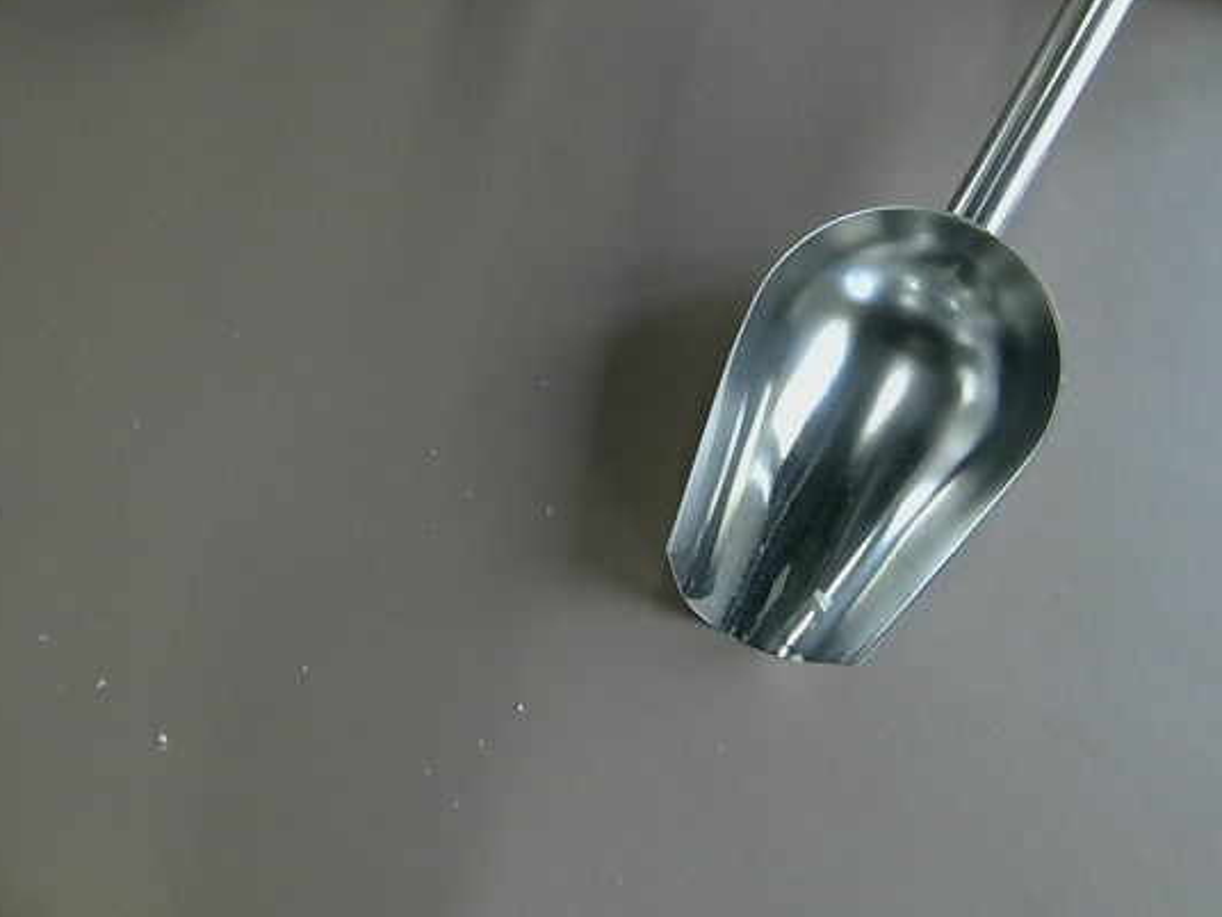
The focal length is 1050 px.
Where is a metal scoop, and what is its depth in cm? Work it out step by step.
Position in the image: (885, 398)
Endpoints: (791, 249), (1058, 356)
Span in the image = sqrt((1058 - 791)^2 + (356 - 249)^2) = 288 px
Real span ≈ 8.6 cm
Distance from the camera = focal length * real span / span in the image = 1050 * 8.6 / 288 = 31.4 cm
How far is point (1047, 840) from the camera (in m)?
0.33
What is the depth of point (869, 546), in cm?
32.7
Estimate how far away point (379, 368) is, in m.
0.35
